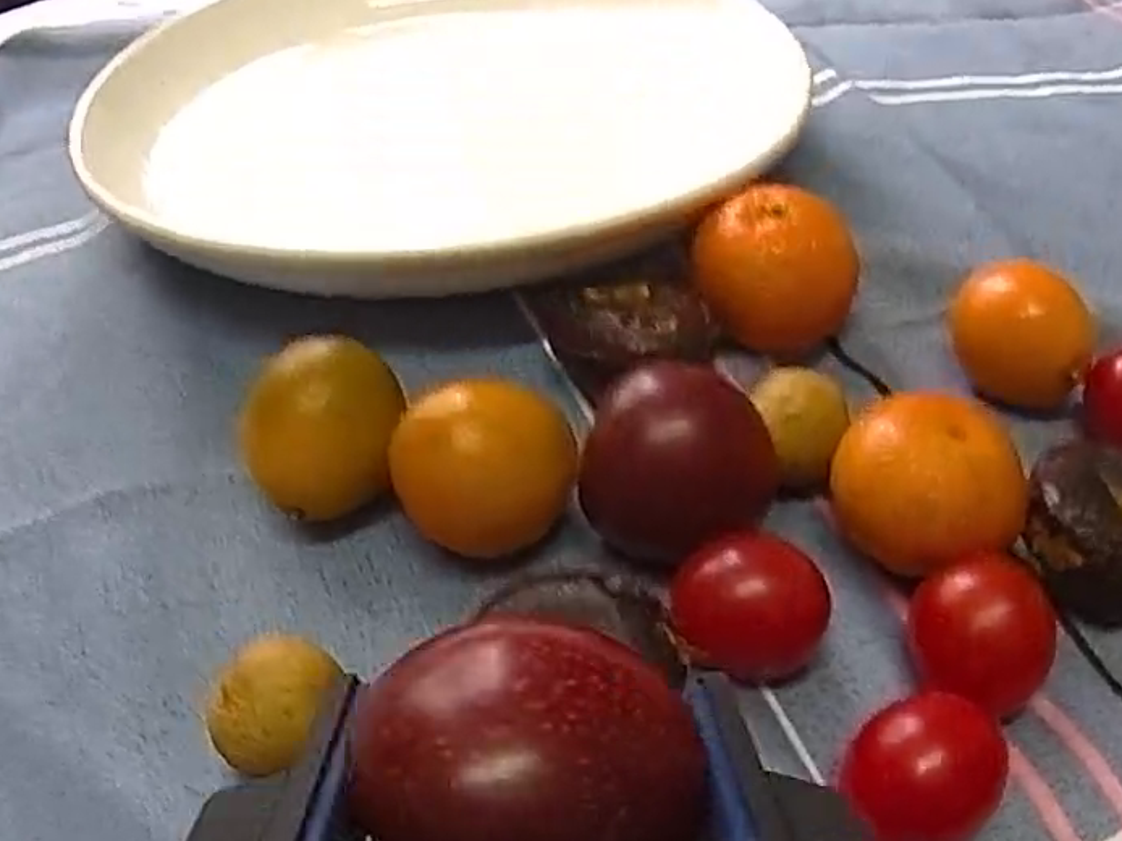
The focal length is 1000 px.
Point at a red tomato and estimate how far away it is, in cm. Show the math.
Position in the image: (749, 595)
Edge pixels: (676, 571), (821, 637)
Size in pixels = sqrt((821 - 676)**2 + (637 - 571)**2) = 159 px
Real size ~ 3.1 cm
Distance from the camera = focal length * real size / size in pixels = 1000 * 3.1 / 159 = 19.5 cm
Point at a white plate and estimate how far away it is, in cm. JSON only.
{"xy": [398, 122], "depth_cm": 34.5}
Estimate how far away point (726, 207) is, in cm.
25.1
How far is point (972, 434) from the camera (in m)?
0.191
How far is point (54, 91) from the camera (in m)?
0.407
